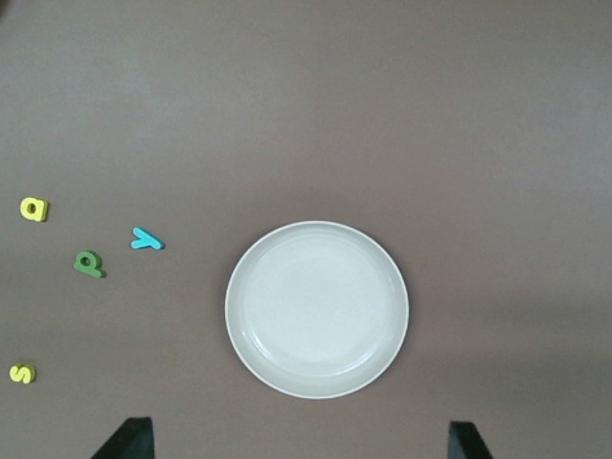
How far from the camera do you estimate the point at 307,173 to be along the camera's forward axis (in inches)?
21.59

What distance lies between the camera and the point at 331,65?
53.5cm

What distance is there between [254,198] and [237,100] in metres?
0.106

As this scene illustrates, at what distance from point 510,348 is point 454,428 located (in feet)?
1.510

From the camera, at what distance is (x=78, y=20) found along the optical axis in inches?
21.84

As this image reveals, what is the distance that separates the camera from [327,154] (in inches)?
21.43

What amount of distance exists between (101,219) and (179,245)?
9.1cm

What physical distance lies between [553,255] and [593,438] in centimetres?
22.4

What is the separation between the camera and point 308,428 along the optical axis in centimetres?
57.7

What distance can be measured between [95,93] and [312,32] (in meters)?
0.243

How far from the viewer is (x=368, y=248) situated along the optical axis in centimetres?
53.5

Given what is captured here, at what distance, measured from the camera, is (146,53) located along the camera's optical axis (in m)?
0.551

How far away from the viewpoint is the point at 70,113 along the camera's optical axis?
565mm

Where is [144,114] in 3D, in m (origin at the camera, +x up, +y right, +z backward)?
(0.124, -0.174, -0.558)

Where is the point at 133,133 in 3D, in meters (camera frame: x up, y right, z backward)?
(0.104, -0.186, -0.561)

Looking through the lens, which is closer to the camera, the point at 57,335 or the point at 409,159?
the point at 409,159

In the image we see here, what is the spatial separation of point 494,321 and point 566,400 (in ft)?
0.417

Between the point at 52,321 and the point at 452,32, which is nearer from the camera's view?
the point at 452,32

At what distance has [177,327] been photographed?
0.579 m

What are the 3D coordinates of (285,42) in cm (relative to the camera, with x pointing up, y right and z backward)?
(19.7, -2.1, -53.7)

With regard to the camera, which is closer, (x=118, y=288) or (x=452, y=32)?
(x=452, y=32)
